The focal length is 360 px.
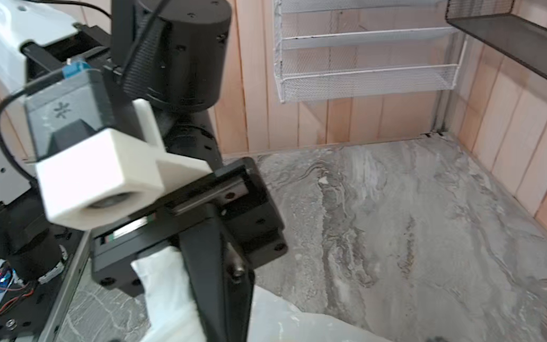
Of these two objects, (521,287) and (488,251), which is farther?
(488,251)

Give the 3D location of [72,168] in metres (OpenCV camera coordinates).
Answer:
(-0.068, -0.001, 0.123)

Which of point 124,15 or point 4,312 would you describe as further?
point 4,312

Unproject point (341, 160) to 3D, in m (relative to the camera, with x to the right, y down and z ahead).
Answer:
(0.137, -0.020, 0.721)

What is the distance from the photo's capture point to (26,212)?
17.61 inches

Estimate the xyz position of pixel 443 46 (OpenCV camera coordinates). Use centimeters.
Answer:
(31.3, -21.4, 64.1)

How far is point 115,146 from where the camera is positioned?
122 millimetres

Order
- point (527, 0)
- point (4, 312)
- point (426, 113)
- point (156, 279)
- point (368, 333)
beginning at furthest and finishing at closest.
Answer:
point (426, 113) > point (527, 0) > point (4, 312) > point (368, 333) > point (156, 279)

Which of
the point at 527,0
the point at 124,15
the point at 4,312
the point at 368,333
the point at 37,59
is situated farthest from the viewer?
the point at 527,0

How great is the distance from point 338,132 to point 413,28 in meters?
0.263

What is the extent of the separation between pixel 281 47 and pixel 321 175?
235mm

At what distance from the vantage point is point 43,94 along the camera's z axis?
134 mm

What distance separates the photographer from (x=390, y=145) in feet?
2.474

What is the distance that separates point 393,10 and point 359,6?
2.79 inches

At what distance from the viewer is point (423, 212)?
597 mm

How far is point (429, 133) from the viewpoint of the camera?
0.820 metres

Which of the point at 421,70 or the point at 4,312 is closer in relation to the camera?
the point at 4,312

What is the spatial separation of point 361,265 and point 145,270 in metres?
0.404

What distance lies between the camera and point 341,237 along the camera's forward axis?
56.4 centimetres

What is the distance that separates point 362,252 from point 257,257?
14.34 inches

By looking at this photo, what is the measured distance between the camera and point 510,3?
1.795 ft

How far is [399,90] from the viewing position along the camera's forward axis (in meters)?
0.658

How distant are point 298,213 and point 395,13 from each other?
37.5 centimetres
